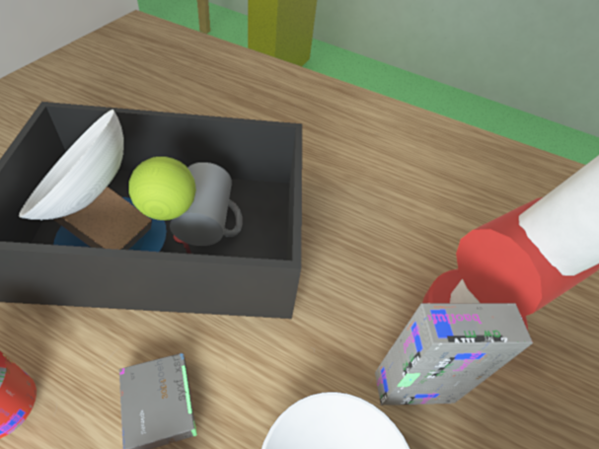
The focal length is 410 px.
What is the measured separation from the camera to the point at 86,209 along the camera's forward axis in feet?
1.779

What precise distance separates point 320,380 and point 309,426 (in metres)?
0.060

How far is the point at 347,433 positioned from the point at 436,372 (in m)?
0.125

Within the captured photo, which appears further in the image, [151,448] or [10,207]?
[10,207]

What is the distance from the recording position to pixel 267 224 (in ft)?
2.074

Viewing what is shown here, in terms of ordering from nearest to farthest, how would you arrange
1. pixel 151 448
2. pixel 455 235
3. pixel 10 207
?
1. pixel 151 448
2. pixel 10 207
3. pixel 455 235

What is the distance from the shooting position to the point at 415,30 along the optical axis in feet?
8.438

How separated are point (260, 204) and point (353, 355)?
0.907 feet

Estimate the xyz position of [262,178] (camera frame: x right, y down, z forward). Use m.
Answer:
(-0.063, -0.078, 0.686)

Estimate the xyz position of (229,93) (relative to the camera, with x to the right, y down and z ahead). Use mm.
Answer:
(-147, -275, 851)

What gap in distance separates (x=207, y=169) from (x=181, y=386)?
0.287 metres

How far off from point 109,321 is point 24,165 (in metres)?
0.239

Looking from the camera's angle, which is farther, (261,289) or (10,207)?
(10,207)

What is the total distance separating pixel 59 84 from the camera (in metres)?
0.813

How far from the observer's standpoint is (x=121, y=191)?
645mm

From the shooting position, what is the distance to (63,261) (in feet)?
1.440

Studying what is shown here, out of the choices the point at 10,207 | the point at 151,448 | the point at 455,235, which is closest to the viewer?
the point at 151,448

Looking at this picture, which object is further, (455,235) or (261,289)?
(455,235)

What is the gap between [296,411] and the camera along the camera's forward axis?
0.429 m

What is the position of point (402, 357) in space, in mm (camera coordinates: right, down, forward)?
(104, 134, 414)

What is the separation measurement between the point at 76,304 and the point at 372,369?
1.250 ft

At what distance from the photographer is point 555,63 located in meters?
2.337

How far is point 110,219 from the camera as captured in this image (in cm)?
54.8
